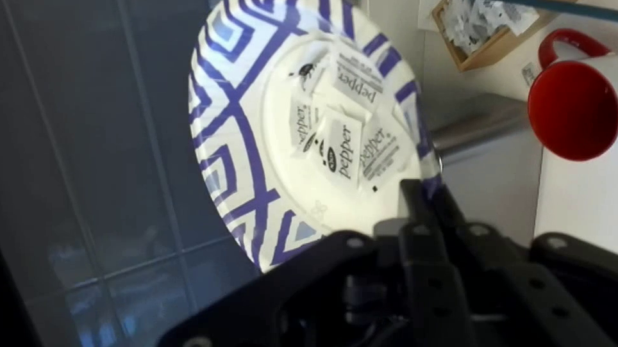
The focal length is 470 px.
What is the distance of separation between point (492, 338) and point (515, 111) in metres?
0.497

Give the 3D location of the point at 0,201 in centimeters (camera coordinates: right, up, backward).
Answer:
(-36.2, -3.2, -57.6)

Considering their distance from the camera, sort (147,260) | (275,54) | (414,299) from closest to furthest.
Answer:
(414,299)
(275,54)
(147,260)

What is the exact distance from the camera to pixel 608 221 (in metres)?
0.498

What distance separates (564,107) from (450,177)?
0.132 meters

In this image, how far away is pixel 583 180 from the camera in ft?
1.676

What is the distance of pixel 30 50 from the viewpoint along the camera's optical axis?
53.2 centimetres

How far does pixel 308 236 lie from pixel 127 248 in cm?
51.5

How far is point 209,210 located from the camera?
27.37 inches

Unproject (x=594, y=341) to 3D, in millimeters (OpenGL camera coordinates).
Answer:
(47, -28, -76)

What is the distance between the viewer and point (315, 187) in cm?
21.4

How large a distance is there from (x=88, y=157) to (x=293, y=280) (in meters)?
0.562

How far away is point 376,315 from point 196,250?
2.029 feet

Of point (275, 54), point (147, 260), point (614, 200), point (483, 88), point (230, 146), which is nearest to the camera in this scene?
point (275, 54)

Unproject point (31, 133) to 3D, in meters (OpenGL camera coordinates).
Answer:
(-0.319, 0.047, -0.562)

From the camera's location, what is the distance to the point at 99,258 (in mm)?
654

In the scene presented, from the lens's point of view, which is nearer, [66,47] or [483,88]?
[66,47]

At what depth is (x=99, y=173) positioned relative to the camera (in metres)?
0.610

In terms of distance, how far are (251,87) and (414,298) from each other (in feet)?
0.475

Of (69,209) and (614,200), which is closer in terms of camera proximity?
(614,200)

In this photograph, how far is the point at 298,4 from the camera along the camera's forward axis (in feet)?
0.564

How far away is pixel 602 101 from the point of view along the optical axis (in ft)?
1.408

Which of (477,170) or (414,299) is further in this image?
(477,170)
